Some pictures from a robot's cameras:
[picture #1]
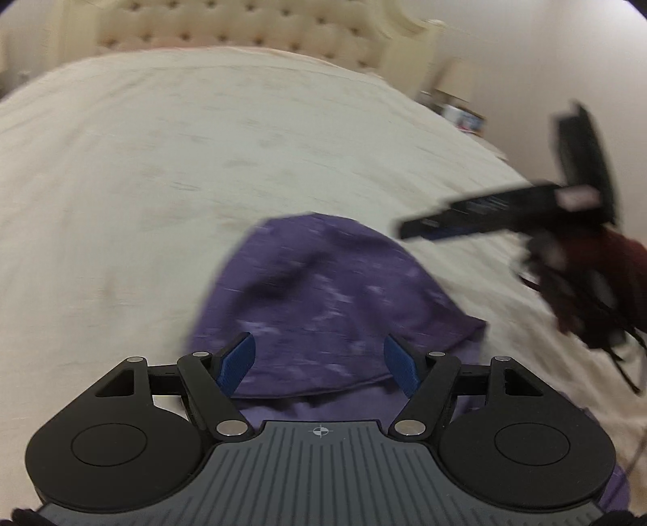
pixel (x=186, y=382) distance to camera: 3.2 in
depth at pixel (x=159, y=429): 2.2 in
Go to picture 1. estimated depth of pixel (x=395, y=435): 2.4 in
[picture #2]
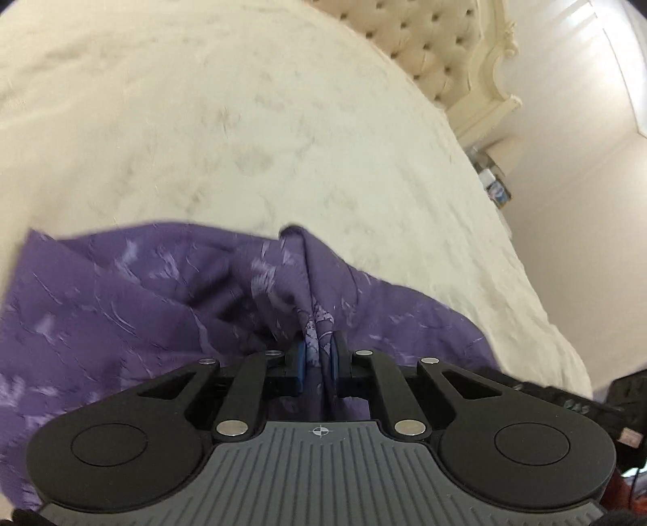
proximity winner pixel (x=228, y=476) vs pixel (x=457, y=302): pixel (x=228, y=476)
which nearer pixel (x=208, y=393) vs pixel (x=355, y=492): pixel (x=355, y=492)
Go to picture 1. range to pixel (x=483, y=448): 2.0 in
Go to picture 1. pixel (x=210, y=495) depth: 1.6 in
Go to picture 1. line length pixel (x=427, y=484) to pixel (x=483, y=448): 0.7 in
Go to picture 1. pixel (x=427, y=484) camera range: 1.8 in
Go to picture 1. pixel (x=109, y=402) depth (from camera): 2.4 in
